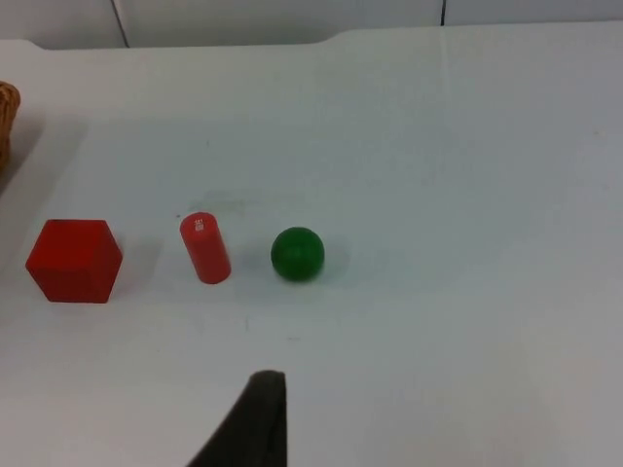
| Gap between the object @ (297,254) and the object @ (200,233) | 1.4 in |
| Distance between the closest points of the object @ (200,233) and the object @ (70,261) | 2.6 in |
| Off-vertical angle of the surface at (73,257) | 87 deg |
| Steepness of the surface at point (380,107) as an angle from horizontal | 0 deg |
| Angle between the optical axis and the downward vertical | 42 deg |
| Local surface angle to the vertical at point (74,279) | 1 deg |
